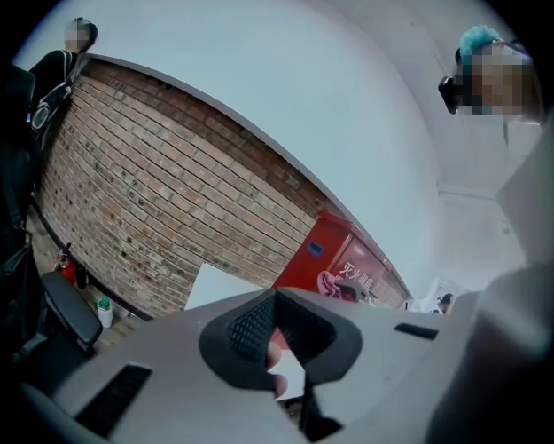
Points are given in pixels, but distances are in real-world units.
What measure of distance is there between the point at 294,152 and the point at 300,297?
0.590m

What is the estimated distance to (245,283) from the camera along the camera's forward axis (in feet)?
2.410

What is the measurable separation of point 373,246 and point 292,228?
1.481 ft

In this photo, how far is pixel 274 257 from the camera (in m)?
0.786

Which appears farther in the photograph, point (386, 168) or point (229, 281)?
point (386, 168)

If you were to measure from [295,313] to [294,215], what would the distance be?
2.287ft

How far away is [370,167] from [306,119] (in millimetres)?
494

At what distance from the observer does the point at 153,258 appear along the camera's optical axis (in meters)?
0.581

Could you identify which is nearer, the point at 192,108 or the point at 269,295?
the point at 269,295

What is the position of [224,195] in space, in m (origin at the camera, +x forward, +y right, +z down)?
(0.635, -0.260, -0.131)

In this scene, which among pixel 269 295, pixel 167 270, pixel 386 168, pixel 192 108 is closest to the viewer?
pixel 269 295

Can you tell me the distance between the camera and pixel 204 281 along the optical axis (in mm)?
537

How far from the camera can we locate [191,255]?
0.644 m

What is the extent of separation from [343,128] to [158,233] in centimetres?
113.3

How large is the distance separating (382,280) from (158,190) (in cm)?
213.4

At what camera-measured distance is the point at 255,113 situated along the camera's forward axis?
46.6cm

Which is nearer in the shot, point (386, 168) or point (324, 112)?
point (324, 112)

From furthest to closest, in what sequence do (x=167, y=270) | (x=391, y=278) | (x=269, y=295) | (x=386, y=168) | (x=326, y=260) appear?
(x=391, y=278) > (x=386, y=168) > (x=167, y=270) > (x=326, y=260) > (x=269, y=295)

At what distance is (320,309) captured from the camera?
7.0cm

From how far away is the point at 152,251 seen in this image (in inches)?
22.51

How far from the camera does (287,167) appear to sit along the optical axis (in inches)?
27.28

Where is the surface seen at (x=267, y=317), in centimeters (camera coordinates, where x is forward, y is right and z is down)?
(9.1, -0.7, 7.4)

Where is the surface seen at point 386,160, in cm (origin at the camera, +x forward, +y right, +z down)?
(73.4, 76.5, -42.9)
